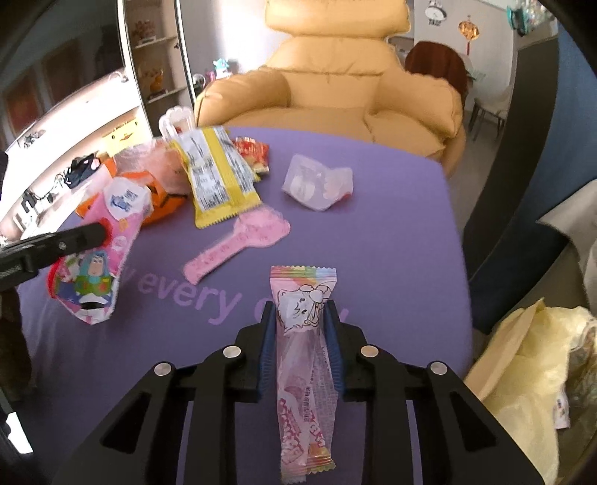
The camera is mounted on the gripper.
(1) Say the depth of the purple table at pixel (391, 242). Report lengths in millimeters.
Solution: 186 mm.
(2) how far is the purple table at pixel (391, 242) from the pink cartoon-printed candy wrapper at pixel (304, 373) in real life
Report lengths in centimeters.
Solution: 13.3 cm.
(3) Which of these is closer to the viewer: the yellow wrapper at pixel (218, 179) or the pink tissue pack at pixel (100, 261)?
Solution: The pink tissue pack.
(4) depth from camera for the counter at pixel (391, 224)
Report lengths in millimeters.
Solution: 200 mm.
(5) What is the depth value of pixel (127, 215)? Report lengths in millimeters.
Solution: 132 mm.
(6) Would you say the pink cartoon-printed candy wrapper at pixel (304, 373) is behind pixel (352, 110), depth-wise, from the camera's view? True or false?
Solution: False.
